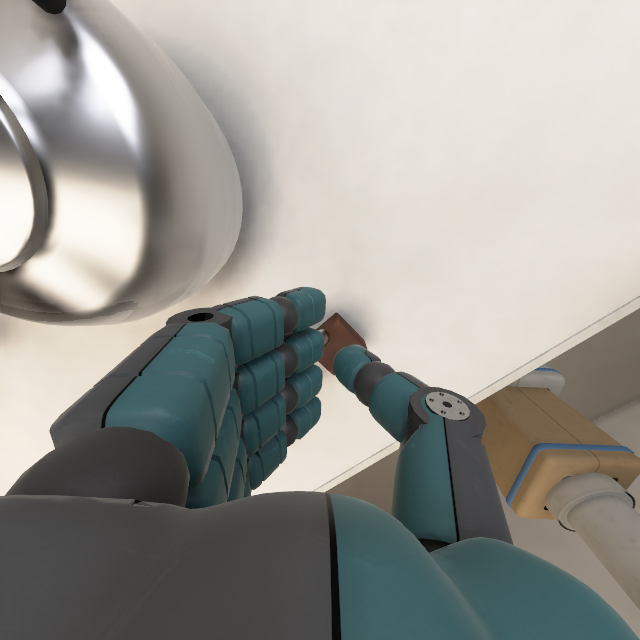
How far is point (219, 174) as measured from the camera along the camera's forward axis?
0.560ft

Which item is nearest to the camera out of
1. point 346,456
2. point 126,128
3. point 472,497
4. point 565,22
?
point 472,497

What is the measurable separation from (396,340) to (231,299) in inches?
9.12

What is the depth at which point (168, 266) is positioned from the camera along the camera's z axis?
6.10 inches

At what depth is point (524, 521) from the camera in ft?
4.76

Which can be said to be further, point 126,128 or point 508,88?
point 508,88

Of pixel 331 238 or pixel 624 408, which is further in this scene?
pixel 624 408

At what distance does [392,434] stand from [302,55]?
0.32m

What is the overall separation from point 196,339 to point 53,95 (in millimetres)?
136

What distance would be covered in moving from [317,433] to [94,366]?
359 mm

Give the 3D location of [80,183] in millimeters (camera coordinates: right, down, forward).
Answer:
(-119, -68, 118)

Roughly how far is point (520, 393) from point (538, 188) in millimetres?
536

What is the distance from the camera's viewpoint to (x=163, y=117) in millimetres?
128

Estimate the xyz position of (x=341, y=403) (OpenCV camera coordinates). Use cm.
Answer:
(3.4, 13.3, 37.8)

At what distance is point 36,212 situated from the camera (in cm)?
11.3

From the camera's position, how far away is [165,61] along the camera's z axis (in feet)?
0.47

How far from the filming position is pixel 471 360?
1.131 feet

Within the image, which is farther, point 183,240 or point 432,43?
point 432,43

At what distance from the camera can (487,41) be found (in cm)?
21.5

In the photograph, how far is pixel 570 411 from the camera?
54.1 centimetres

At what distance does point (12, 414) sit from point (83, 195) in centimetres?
52.9

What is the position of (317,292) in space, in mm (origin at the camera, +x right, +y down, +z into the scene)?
(-2, -17, 145)

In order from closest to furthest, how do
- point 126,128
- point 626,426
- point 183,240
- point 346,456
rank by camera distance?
point 126,128, point 183,240, point 346,456, point 626,426
